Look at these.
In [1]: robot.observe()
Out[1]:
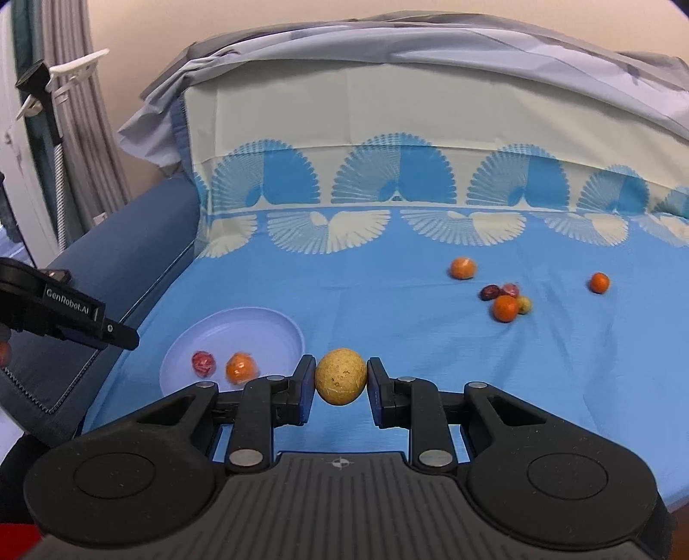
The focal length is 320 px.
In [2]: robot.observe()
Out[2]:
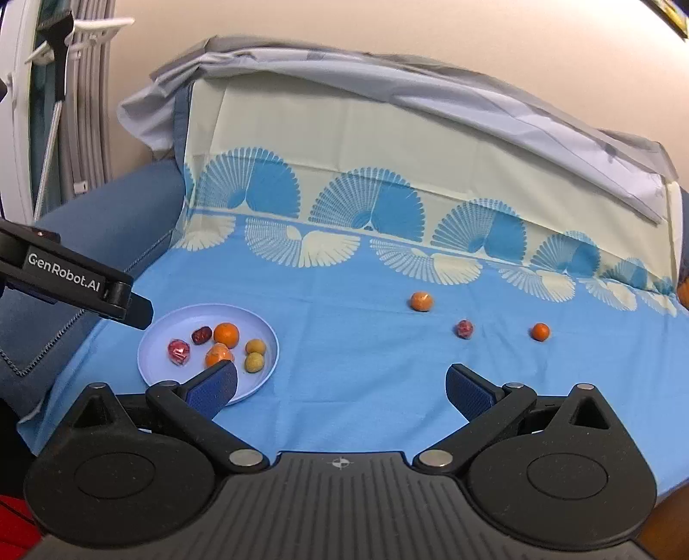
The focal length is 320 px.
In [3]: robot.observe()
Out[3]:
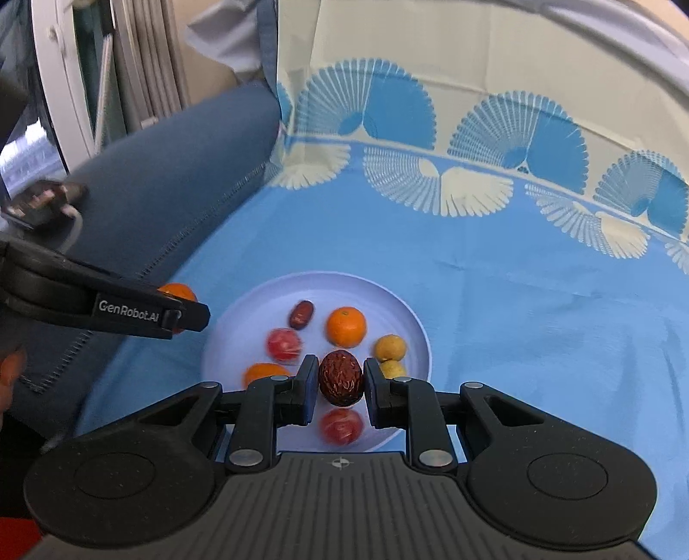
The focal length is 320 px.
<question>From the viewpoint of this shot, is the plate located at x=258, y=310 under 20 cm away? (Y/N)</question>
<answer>N</answer>
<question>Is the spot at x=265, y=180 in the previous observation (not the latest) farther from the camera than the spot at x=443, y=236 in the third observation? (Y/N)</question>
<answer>Y</answer>
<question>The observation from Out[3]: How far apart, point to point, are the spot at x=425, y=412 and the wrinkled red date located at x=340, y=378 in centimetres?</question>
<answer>5.8 cm</answer>
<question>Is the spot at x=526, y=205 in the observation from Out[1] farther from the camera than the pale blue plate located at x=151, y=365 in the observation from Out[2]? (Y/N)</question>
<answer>Y</answer>
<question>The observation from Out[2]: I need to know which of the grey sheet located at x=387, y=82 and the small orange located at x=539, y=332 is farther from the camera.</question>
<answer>The grey sheet</answer>
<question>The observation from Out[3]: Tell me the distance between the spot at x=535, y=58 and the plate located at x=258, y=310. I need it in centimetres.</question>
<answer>59.7 cm</answer>
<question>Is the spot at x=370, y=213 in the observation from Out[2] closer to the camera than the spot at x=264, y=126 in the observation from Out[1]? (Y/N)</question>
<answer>N</answer>
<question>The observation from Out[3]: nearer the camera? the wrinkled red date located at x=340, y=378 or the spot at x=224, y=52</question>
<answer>The wrinkled red date located at x=340, y=378</answer>
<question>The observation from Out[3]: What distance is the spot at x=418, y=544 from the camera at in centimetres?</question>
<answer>3.6 cm</answer>
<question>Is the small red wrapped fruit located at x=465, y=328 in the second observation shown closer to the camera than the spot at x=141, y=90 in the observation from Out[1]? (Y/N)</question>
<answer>Y</answer>
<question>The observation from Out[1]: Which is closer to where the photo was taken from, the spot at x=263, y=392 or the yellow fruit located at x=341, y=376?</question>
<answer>The spot at x=263, y=392</answer>
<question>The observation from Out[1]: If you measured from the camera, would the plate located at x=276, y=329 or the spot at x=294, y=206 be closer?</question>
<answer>The plate located at x=276, y=329</answer>
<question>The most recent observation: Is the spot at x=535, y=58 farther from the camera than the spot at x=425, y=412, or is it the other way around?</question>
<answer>The spot at x=535, y=58</answer>
